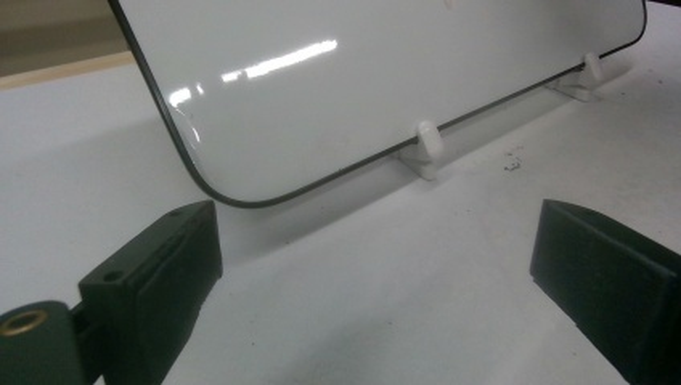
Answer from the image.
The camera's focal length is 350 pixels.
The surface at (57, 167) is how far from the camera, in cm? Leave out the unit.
22.1
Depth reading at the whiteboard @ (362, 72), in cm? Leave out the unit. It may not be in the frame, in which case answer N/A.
18.0
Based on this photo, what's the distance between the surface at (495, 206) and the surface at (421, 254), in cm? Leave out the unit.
5.6
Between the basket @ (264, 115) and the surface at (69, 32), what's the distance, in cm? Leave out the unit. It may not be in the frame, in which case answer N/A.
N/A
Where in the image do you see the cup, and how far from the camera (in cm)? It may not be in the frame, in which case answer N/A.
N/A
